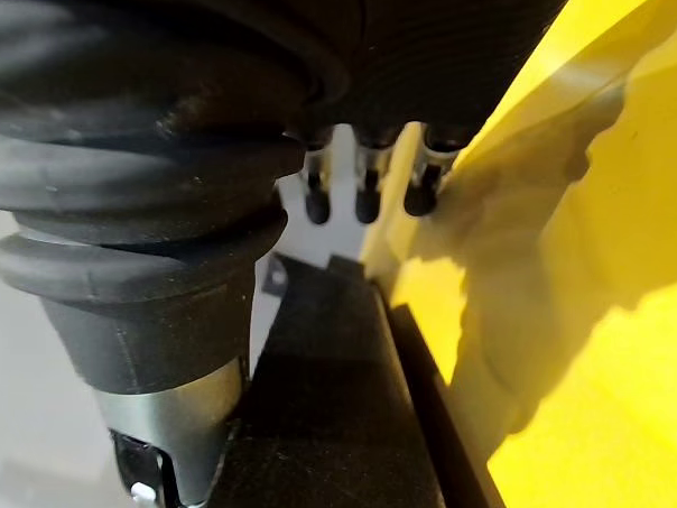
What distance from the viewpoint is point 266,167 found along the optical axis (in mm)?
57

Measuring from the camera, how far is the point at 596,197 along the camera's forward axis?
80 millimetres

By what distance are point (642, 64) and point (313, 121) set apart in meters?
0.076

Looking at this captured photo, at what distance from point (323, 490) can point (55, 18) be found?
8.6cm

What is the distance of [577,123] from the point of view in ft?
0.301

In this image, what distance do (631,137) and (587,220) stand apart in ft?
0.062

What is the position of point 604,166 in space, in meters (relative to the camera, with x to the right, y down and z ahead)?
(0.060, -0.020, 0.080)

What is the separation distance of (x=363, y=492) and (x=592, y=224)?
0.077m

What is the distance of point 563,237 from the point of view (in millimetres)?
86

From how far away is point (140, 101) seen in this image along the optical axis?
42 mm

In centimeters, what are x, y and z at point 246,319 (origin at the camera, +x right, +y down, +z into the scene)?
(-2.2, 1.5, 7.8)

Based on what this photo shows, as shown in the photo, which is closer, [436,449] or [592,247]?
[592,247]

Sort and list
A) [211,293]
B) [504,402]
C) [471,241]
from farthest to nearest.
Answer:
[471,241] → [504,402] → [211,293]

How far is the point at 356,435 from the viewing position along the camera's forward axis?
0.084 meters

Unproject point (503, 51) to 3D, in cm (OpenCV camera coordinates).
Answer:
(3.3, -4.0, 7.0)

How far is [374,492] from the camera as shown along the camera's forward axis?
0.070 metres

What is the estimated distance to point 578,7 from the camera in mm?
103

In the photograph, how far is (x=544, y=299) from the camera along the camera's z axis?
3.38 inches

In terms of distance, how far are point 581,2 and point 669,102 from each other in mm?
55

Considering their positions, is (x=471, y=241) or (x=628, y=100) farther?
(x=471, y=241)

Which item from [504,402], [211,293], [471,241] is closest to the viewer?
[211,293]

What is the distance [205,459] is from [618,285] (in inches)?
3.96
